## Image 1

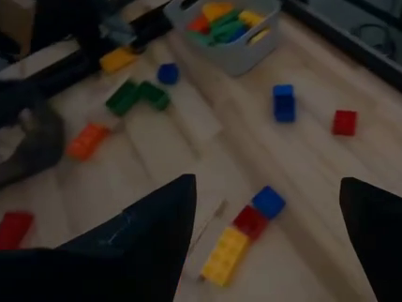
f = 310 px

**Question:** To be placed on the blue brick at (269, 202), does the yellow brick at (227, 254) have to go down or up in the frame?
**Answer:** up

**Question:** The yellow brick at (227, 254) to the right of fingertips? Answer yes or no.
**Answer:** no

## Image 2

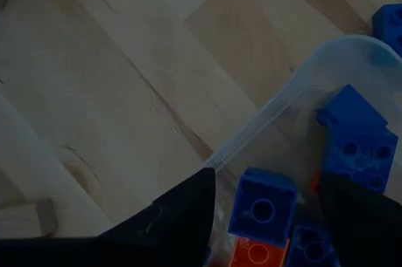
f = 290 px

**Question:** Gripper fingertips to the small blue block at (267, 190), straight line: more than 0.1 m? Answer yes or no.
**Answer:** no

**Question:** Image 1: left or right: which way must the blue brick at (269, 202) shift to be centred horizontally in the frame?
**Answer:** left

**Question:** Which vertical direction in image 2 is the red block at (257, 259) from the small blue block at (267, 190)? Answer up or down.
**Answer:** down

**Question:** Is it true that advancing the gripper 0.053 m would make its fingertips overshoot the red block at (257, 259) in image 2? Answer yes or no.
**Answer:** yes

